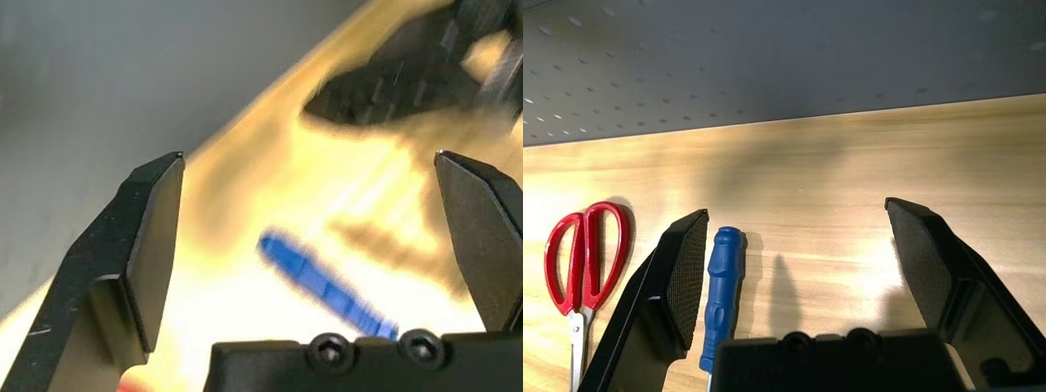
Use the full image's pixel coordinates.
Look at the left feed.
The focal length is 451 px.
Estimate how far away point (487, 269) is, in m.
0.100
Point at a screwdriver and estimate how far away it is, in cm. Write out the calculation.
Position in the image: (320, 285)
Opposite edges: (317, 300), (336, 277)
Size in the image = √((336 - 317)² + (300 - 277)²) = 30 px
Real size ≈ 1.6 cm
Depth = focal length · real size / size in the image = 451 · 1.6 / 30 = 24.1 cm
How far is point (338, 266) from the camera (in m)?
0.247
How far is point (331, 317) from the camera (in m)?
0.231
